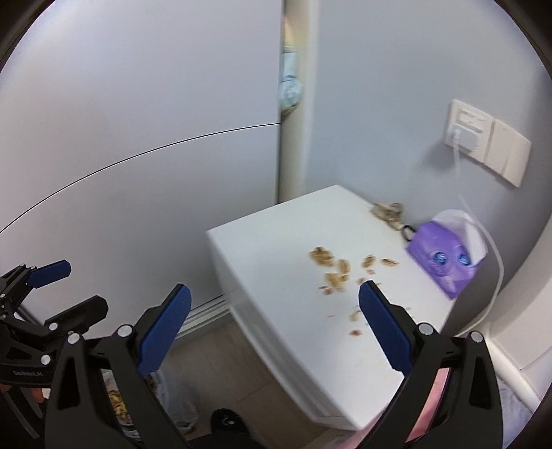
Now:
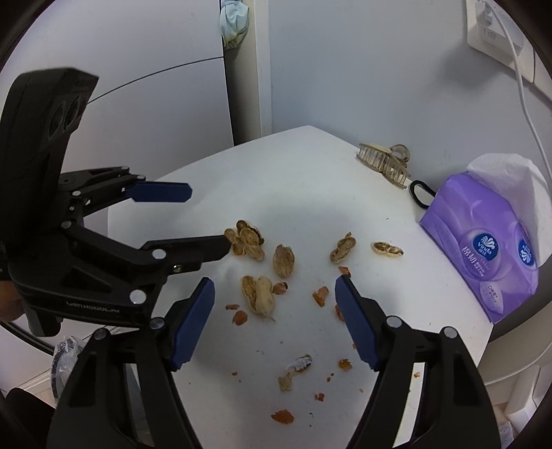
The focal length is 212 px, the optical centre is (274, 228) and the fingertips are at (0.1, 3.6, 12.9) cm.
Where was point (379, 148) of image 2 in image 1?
[384, 206]
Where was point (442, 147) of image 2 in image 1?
[422, 205]
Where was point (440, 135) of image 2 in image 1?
[422, 198]
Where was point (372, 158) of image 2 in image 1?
[379, 212]
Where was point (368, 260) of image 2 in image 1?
[378, 267]
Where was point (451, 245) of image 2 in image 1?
[423, 260]
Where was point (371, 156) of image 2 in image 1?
[378, 211]
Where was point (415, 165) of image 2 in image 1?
[407, 215]
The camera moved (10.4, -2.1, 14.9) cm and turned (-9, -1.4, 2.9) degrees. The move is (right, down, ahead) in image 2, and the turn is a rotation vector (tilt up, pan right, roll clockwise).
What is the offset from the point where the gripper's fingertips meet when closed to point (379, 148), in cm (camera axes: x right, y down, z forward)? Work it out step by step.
Match in image 1: (384, 206)
Lens distortion: too large to triangulate
Depth ≈ 21.7 cm
Right of the camera ≈ 12.6 cm
Down from the camera ≈ -9.6 cm
From the fingertips = (right, down, depth) - fingertips = (12.6, -9.6, 21.7) - (0.1, 3.6, 12.9) = (12.5, -13.2, 8.8) cm
If I closed now, would that point be between the fingertips? no
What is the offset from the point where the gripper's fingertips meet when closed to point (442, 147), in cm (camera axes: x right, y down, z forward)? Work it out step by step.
Match in image 1: (422, 205)
Lens distortion: too large to triangulate
Depth ≈ 17.8 cm
Right of the camera ≈ 20.0 cm
Down from the camera ≈ -9.6 cm
From the fingertips = (right, down, depth) - fingertips = (20.0, -9.6, 17.8) - (0.1, 3.6, 12.9) = (19.9, -13.2, 4.9) cm
If I closed now, would that point be between the fingertips? no
